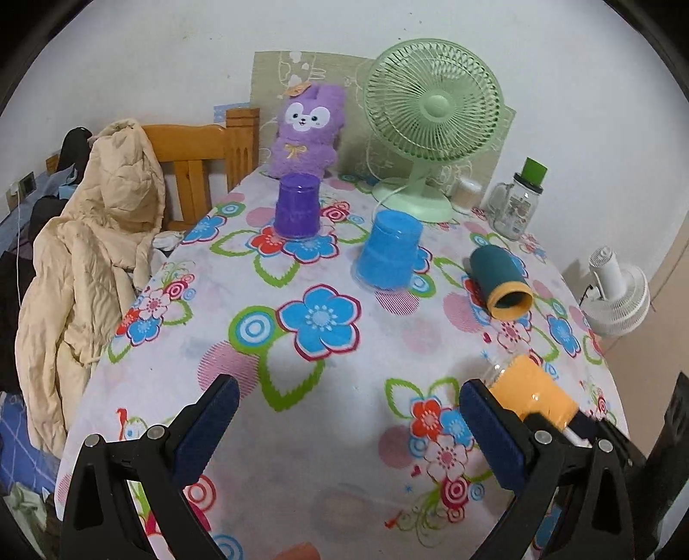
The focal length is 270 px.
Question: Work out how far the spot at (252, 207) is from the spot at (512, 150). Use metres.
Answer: Approx. 0.603 m.

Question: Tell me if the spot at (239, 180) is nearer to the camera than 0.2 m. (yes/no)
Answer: No.

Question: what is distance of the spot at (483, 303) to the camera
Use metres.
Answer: Approx. 0.326 m.

